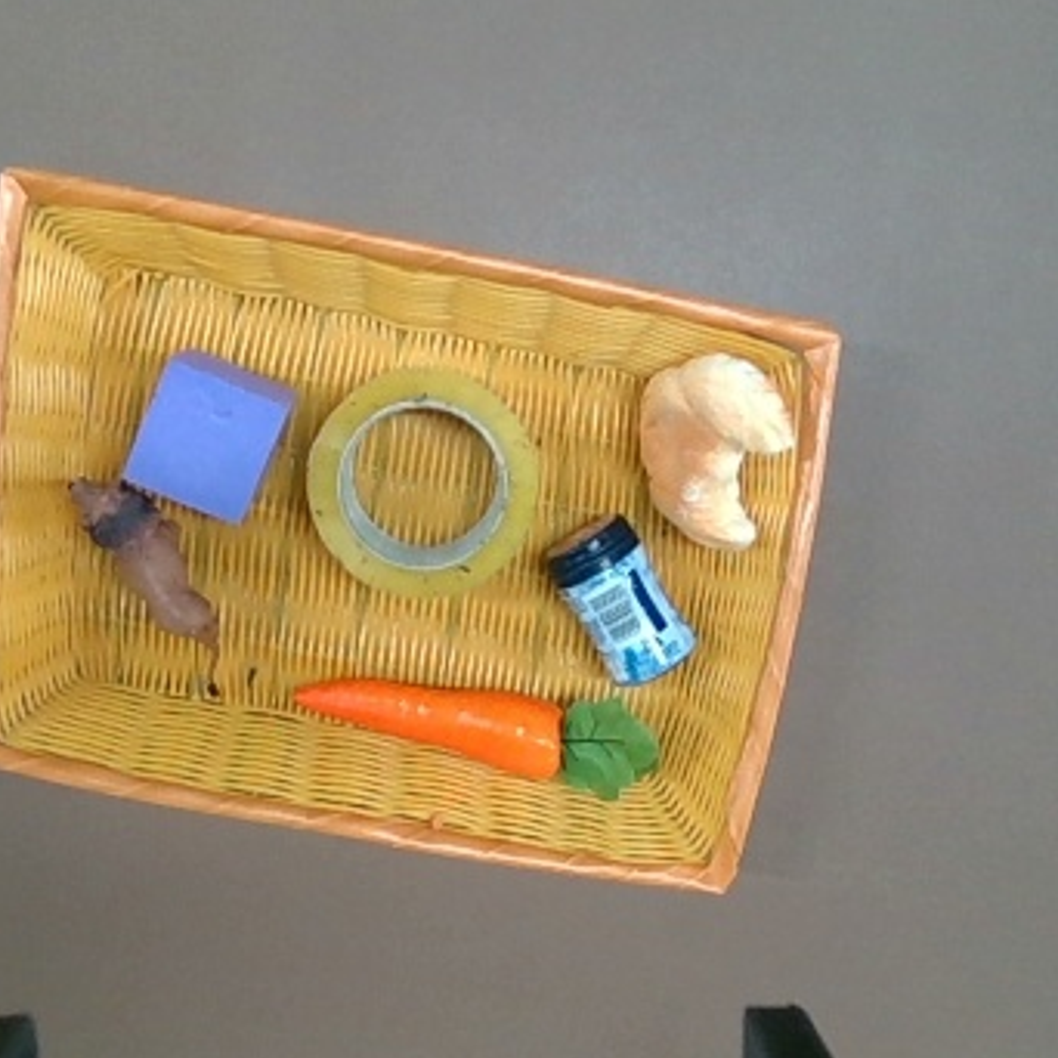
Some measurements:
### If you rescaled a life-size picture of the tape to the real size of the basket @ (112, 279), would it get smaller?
No.

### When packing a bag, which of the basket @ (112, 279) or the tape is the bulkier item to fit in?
The basket.

